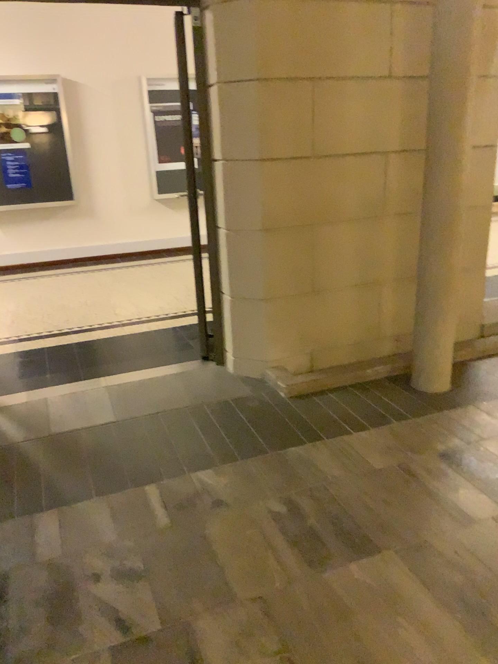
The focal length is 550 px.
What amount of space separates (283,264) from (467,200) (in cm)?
106

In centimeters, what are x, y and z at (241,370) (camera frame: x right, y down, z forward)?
(-4, 29, 345)

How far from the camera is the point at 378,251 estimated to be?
3.47 m

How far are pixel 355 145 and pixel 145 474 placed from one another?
84.9 inches

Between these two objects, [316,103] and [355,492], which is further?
[316,103]

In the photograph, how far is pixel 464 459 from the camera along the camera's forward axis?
2.51 meters

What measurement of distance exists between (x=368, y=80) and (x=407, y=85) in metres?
0.27

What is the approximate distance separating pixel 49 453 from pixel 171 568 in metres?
1.03

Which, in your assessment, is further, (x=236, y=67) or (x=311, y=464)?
(x=236, y=67)

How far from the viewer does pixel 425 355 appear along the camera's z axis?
3.11m

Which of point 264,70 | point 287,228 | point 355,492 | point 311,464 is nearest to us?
point 355,492

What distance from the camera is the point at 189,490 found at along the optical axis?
93.0 inches

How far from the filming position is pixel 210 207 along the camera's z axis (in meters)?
3.35

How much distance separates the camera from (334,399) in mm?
3115

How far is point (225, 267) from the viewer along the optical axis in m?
3.31

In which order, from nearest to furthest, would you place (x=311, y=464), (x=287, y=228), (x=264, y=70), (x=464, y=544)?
(x=464, y=544)
(x=311, y=464)
(x=264, y=70)
(x=287, y=228)

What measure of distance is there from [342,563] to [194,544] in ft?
1.78

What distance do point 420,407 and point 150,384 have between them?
1592 millimetres

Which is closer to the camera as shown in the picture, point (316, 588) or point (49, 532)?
point (316, 588)

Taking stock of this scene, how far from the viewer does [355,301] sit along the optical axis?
3.51 meters

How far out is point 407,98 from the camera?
3229 millimetres

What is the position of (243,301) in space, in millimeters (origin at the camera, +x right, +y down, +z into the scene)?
(-25, -144, 3322)

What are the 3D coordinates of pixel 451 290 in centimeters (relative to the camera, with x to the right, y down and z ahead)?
(110, -19, 298)
